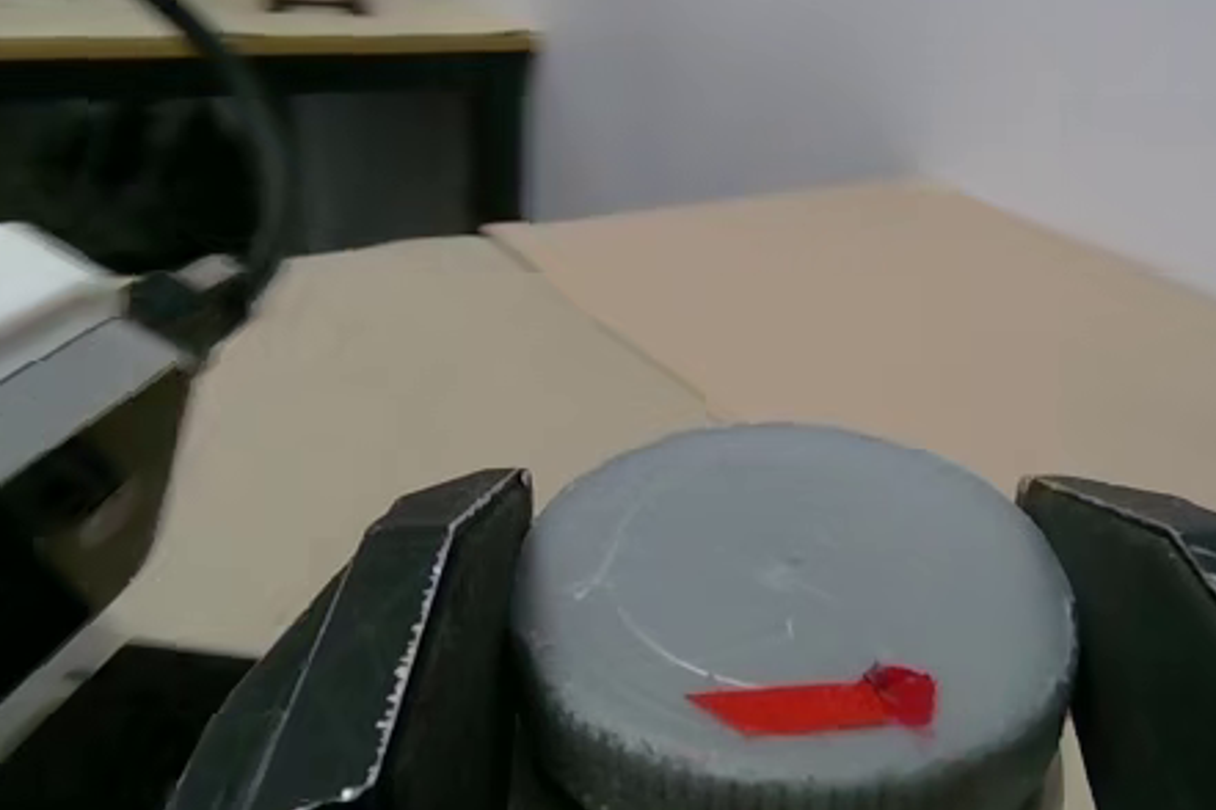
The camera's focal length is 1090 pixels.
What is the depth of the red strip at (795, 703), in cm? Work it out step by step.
Physical size ≈ 1.6 cm
Edges: (705, 710), (936, 693)
Apparent size = √((936 − 705)² + (710 − 693)²) = 232 px
Distance from the camera = focal length × physical size / apparent size = 1090 × 1.6 / 232 = 7.5 cm
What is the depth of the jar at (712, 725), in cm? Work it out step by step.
Physical size ≈ 3.8 cm
Edges: (525, 716), (1057, 742)
Apparent size = √((1057 − 525)² + (742 − 716)²) = 533 px
Distance from the camera = focal length × physical size / apparent size = 1090 × 3.8 / 533 = 7.8 cm
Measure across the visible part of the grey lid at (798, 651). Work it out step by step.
Physical size ≈ 4.1 cm
Edges: (519, 651), (1073, 651)
Apparent size = 1073 − 519 = 554 px
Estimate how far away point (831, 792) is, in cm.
7.0
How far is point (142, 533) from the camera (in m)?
0.141
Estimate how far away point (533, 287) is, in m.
0.611
